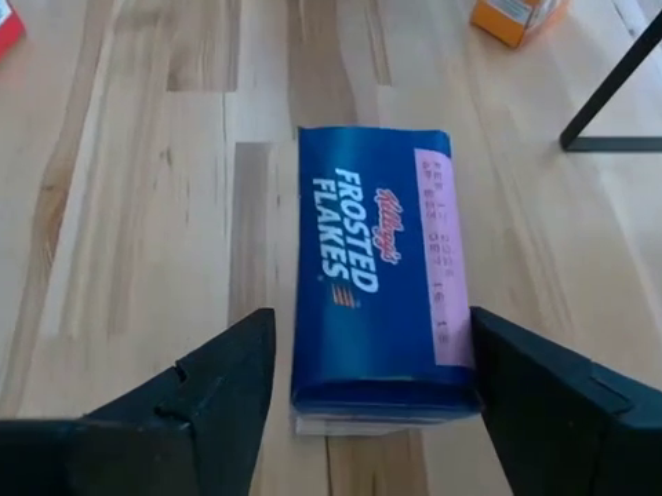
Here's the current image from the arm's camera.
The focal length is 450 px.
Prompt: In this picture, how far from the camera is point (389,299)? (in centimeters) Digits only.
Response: 9.5

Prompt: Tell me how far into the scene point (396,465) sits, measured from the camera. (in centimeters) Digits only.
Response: 19.6

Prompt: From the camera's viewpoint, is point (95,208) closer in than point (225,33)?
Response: yes

